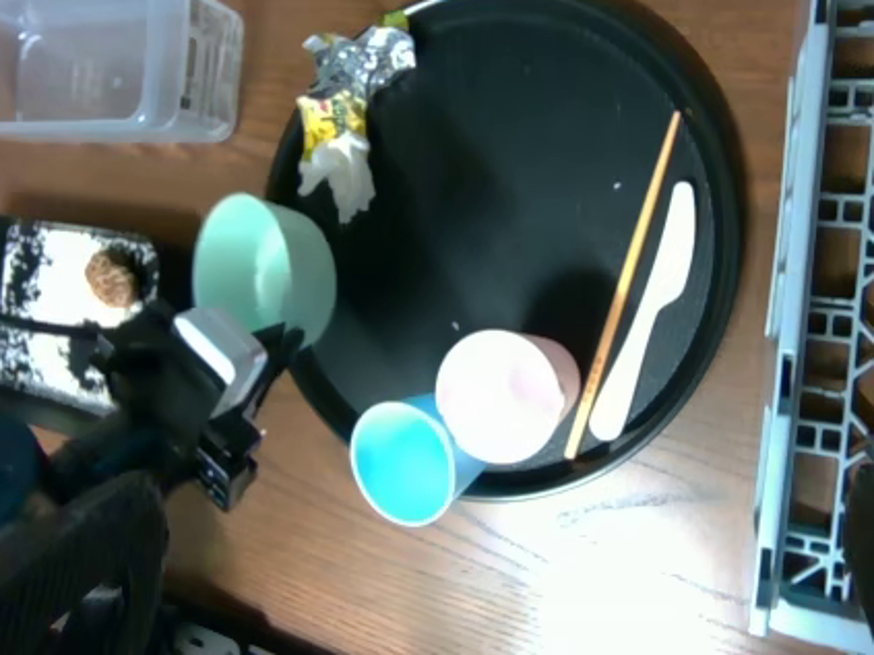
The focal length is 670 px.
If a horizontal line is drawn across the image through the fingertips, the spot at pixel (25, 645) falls below it.
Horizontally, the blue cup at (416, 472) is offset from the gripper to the left.
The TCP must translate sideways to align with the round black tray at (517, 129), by 0.7 cm to the right.
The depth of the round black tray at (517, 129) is 47.6 cm.
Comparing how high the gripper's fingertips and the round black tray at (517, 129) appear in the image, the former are lower.
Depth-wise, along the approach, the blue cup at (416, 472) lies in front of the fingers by 26.3 cm.
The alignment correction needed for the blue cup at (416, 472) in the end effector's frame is 5.7 cm to the left and 21.5 cm down.
